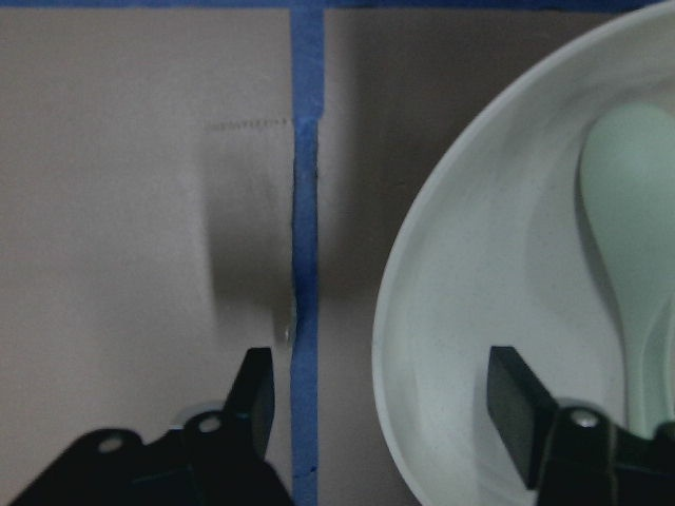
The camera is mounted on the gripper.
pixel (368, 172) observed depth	17.7 cm
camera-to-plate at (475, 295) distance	19.1 cm
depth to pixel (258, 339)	19.6 cm
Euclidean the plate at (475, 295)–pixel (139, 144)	13.4 cm
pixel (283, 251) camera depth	18.5 cm
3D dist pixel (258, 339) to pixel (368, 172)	7.9 cm
